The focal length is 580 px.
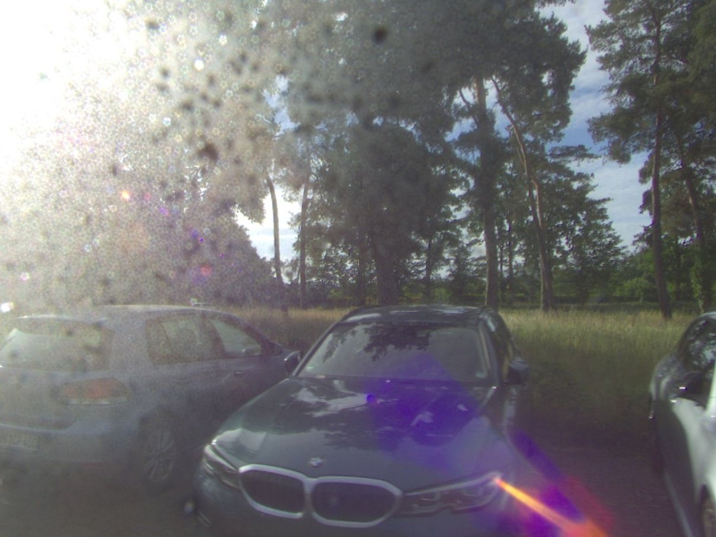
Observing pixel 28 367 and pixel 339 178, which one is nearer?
pixel 28 367

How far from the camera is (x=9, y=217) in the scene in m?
28.7

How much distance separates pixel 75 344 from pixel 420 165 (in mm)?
6420

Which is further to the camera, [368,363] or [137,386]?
[368,363]

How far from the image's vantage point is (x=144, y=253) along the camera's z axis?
76.6ft

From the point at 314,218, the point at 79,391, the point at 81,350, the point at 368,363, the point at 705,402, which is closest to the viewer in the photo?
the point at 705,402

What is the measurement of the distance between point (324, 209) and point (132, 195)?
117ft

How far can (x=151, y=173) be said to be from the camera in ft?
74.7

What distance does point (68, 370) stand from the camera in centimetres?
415

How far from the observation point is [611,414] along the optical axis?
6415 mm

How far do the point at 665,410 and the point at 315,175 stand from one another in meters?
5.26

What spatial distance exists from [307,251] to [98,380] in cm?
5095

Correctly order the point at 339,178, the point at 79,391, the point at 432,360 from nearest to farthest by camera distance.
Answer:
the point at 79,391 < the point at 432,360 < the point at 339,178

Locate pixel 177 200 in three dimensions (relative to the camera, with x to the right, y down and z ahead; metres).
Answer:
(-7.32, -2.67, 23.14)

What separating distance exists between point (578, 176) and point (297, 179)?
1907 inches

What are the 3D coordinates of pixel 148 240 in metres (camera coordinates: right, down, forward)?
(-9.10, -1.21, 24.53)

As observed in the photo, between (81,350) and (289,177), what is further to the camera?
(289,177)

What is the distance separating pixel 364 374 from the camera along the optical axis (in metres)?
5.32

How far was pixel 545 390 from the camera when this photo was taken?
6520 millimetres

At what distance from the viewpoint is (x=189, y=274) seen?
82.3 feet

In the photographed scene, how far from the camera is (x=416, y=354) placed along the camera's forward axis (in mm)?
6178

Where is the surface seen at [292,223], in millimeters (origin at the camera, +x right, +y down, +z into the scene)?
(-6193, -4051, 54838)

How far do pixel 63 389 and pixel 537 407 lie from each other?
186 inches
